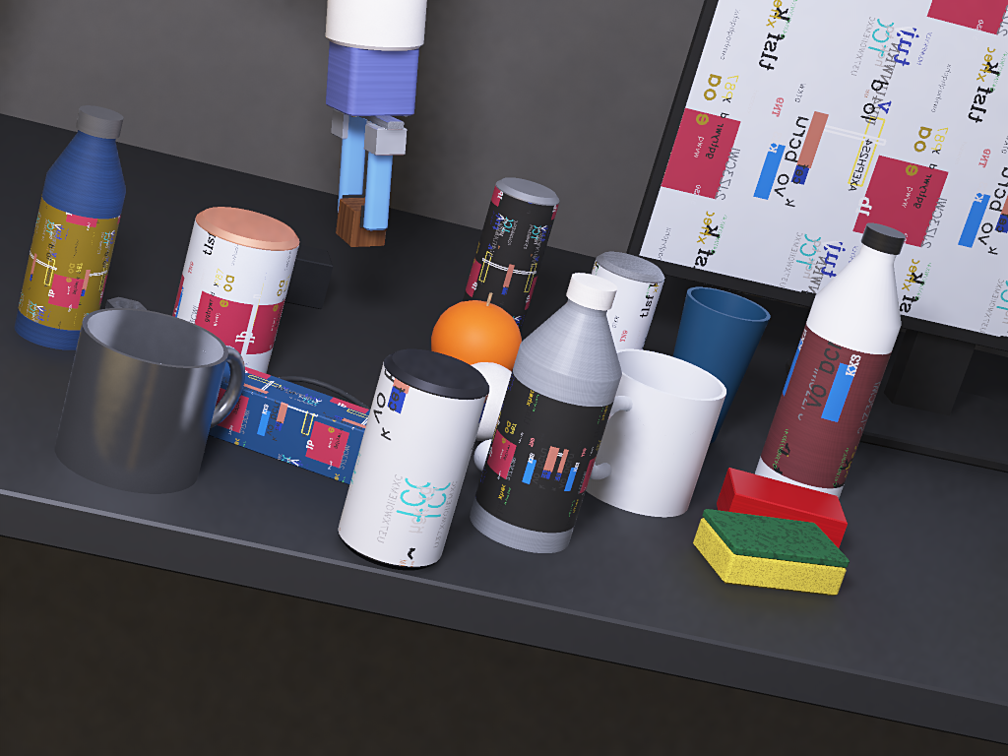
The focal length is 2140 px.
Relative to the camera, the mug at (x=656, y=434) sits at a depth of 1.47 meters.
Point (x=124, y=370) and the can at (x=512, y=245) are 0.49 meters apart.
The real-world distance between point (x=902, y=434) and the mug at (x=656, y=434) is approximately 0.39 meters.
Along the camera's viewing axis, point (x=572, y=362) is 1.34 meters out.
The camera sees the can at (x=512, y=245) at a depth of 1.69 meters.
